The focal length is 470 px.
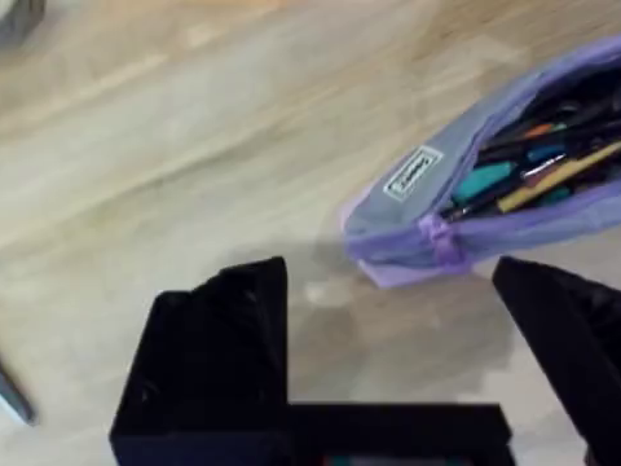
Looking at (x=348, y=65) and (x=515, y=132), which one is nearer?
(x=515, y=132)

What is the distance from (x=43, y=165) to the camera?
15.14 inches

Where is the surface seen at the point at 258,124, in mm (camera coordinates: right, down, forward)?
(-42, -86, 376)

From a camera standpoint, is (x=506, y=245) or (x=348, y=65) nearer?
(x=506, y=245)

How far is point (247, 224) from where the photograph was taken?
0.367 metres

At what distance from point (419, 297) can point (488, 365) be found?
0.220 ft

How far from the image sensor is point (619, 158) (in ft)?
1.036

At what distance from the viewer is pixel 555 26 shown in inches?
14.48

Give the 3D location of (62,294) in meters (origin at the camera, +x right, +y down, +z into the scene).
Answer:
(-0.200, 0.050, 0.369)

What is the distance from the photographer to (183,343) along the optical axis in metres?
0.141

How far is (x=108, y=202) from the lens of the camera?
14.82 inches

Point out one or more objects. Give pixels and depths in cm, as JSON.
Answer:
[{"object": "bag", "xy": [520, 168], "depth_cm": 31.3}]

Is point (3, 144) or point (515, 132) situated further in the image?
point (3, 144)

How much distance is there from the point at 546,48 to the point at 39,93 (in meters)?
0.411

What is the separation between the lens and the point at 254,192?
0.369 m

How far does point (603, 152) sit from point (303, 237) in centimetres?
20.7

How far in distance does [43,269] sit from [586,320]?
0.374m

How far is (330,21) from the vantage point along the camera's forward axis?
382 mm
